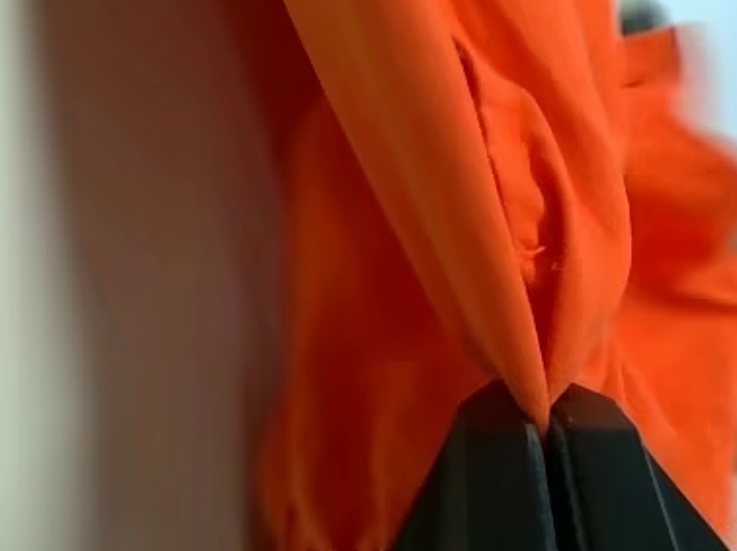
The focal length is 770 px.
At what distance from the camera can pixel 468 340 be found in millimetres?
85

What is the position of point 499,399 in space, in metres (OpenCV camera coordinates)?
(0.014, 0.013, 0.080)

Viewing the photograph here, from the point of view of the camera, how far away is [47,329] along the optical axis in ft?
0.385

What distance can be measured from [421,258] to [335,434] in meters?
0.038

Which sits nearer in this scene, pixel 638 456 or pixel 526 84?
pixel 638 456

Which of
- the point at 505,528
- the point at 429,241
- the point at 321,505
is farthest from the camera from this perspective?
the point at 321,505

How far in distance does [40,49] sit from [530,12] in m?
0.072

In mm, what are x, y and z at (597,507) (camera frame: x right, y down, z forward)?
(21, 21, 67)

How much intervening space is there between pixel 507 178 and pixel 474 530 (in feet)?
0.148

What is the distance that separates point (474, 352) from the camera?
85 millimetres

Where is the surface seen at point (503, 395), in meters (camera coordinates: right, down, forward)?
(0.014, 0.013, 0.080)

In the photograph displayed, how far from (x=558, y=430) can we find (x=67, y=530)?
78 millimetres

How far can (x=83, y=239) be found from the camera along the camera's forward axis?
12.3 centimetres

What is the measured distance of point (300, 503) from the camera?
11.6 centimetres

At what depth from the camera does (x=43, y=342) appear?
11.7 centimetres

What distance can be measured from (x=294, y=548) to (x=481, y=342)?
0.183 ft

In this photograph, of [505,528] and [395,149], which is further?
[395,149]

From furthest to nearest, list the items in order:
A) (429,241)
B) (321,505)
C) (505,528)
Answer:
1. (321,505)
2. (429,241)
3. (505,528)

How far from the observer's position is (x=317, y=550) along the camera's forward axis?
0.114 m

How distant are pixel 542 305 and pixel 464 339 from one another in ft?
0.036

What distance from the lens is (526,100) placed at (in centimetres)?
10.1

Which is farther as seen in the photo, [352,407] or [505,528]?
[352,407]

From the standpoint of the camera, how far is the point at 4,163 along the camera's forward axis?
115 mm
